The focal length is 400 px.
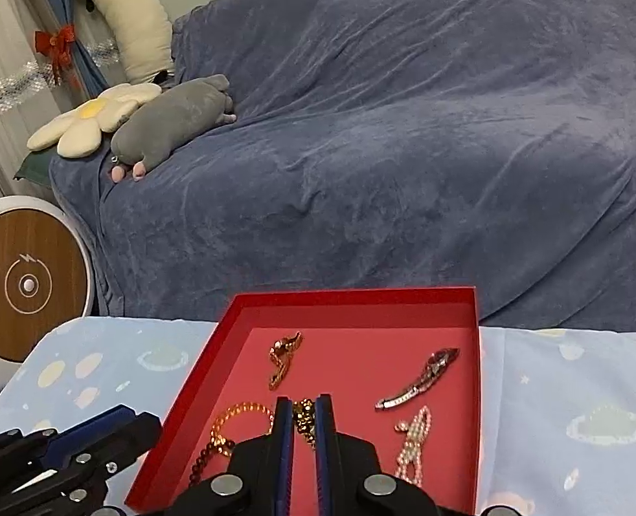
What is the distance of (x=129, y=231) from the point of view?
1.060 meters

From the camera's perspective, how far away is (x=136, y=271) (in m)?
1.123

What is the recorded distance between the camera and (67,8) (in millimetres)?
1213

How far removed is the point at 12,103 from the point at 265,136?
1.105 meters

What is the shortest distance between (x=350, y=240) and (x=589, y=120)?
0.599 meters

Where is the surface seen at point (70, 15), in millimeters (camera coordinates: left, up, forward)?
(1032, 1093, 1238)

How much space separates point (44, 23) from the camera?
119.8 cm

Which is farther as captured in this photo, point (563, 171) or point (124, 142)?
point (124, 142)

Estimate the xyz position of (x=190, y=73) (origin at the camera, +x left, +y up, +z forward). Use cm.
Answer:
(48.5, 73.7, 139.1)

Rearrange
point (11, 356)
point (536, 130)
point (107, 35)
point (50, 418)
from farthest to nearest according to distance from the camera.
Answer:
point (107, 35), point (11, 356), point (536, 130), point (50, 418)

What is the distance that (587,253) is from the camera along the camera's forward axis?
25.55 inches

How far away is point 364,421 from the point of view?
0.302 metres

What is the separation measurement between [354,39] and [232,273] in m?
0.756

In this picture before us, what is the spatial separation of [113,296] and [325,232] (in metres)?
0.781

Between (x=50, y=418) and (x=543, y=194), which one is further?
(x=543, y=194)

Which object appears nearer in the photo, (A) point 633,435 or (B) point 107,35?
(A) point 633,435

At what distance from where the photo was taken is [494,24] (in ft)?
2.893

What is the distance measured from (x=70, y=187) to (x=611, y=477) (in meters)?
1.376

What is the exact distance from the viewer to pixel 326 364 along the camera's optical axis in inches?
14.32

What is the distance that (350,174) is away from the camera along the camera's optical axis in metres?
0.795

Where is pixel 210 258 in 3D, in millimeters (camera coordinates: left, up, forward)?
(277, 2, 1002)

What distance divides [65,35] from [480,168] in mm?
1599

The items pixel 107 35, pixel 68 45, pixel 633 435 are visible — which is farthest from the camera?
pixel 107 35
